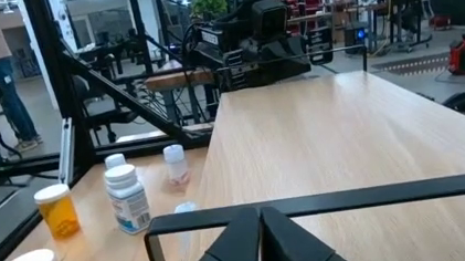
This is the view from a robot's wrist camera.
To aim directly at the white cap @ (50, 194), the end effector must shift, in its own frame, down.
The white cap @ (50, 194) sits 44 centimetres from the gripper's fingertips.
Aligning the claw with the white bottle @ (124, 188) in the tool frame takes 14 centimetres left and 13 centimetres down.
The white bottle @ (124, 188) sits 37 centimetres from the gripper's fingertips.
